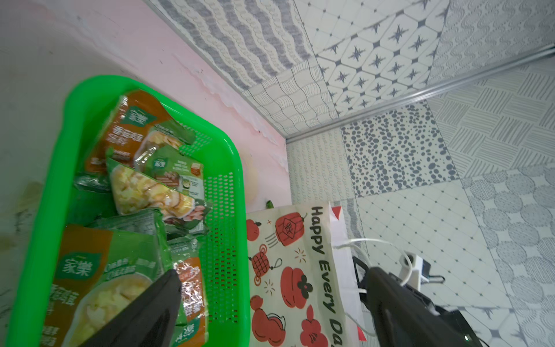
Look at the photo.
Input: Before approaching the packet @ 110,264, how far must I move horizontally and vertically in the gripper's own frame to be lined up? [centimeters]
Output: Left: 16 cm, down: 8 cm.
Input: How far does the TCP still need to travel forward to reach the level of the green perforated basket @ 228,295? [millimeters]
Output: Around 144 mm.
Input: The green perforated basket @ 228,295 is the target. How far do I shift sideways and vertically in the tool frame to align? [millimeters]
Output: Left: 78 mm, down: 244 mm.
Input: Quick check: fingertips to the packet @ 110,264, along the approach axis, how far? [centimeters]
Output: Around 7 cm.
